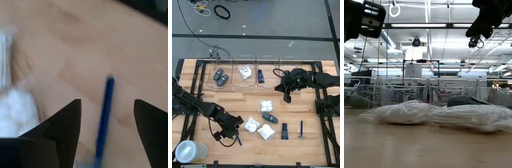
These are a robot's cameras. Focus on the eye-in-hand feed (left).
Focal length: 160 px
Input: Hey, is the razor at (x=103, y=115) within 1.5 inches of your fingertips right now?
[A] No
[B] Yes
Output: A
